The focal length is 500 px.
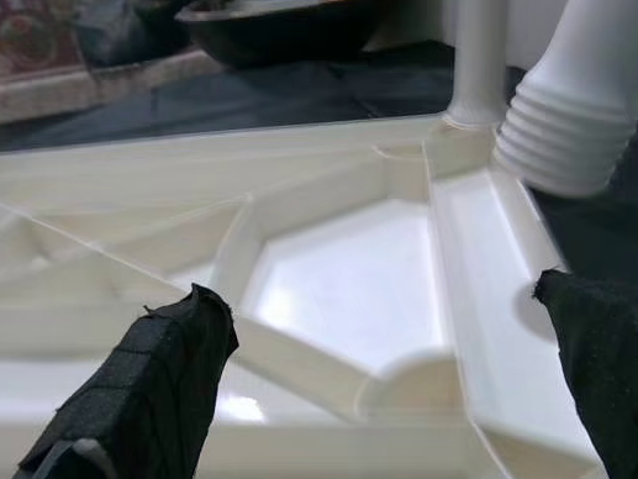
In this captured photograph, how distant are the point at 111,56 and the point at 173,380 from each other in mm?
1009

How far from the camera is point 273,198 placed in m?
0.300

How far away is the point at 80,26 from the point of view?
936 millimetres

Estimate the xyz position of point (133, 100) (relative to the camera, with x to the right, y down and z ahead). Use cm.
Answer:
(-24.4, -18.4, 68.3)

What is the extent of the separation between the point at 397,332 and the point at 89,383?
161mm

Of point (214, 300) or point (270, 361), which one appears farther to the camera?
point (270, 361)

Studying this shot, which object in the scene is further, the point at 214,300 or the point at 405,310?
the point at 405,310

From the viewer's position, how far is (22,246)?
310 mm

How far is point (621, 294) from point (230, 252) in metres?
0.206

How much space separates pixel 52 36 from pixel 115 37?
0.113m

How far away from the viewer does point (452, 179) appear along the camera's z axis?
328 mm

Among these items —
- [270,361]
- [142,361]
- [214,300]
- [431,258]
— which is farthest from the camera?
[431,258]

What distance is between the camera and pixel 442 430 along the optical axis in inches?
5.56

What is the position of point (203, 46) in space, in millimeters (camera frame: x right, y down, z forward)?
(-176, -295, 782)

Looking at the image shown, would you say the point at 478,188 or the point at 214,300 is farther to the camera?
the point at 478,188

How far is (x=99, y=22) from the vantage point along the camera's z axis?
3.049 feet

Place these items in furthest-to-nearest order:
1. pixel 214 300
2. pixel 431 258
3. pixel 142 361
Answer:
pixel 431 258 > pixel 214 300 > pixel 142 361

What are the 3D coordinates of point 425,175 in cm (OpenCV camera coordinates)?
(6.7, -4.0, 31.2)

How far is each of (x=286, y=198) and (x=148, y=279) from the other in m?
0.099

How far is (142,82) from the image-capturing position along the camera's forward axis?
95.6cm

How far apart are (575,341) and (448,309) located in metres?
0.135

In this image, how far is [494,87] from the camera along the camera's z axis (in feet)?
1.118

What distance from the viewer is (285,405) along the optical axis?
0.187 meters
